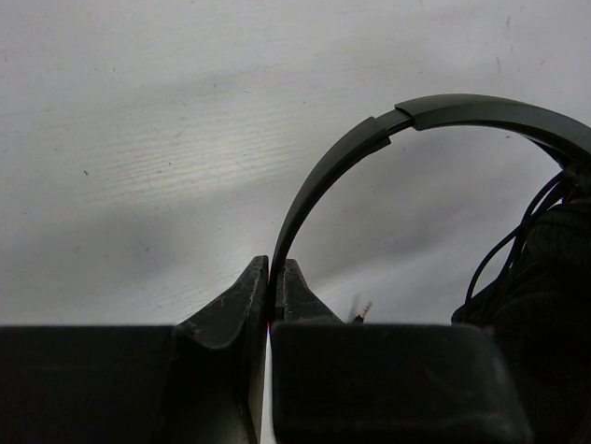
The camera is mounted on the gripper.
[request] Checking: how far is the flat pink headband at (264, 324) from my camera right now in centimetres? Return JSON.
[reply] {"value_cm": null}
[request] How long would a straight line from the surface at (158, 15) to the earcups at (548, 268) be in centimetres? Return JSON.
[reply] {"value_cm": 27}
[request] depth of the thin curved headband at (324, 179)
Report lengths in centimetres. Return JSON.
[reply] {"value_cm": 11}
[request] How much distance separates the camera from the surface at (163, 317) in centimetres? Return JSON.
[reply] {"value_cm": 24}
